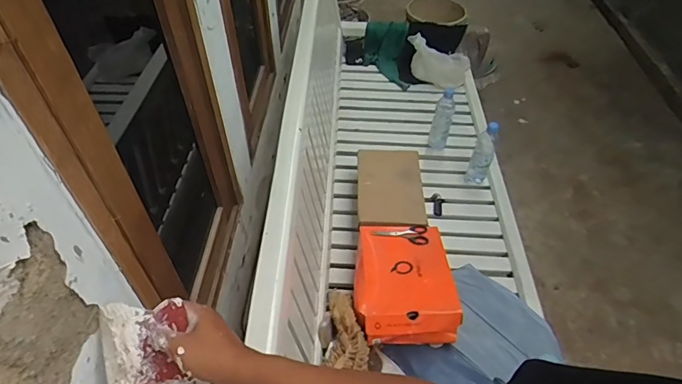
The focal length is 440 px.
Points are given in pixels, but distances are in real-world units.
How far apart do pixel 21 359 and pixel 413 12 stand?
246.4cm

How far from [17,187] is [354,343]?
732mm

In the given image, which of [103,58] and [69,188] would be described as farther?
[103,58]

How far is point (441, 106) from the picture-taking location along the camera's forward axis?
158.6cm

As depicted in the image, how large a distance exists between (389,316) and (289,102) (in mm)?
542

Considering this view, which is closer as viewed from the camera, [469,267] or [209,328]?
[209,328]

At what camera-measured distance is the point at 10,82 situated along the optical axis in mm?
386

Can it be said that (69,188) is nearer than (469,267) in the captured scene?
Yes

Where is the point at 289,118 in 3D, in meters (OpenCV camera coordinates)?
(-0.115, -0.162, 0.980)

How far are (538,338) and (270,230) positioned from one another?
0.80 metres

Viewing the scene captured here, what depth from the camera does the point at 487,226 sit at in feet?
4.76

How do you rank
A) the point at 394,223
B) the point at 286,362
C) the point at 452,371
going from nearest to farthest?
the point at 286,362, the point at 452,371, the point at 394,223

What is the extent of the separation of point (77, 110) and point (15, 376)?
0.913 ft

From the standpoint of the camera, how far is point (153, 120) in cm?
121.1

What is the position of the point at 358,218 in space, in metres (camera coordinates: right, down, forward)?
(0.053, 0.081, 1.359)

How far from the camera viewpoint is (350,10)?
2630 mm

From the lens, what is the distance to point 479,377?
101.4 cm

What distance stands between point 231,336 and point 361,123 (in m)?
1.33

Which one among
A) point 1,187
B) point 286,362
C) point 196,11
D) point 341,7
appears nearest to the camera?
point 1,187

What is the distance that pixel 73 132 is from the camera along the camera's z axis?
0.49 meters

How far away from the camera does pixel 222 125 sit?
1035 millimetres

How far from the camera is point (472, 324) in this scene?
111.2 cm

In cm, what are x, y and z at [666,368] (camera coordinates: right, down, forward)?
(120.2, 65.2, 163.0)
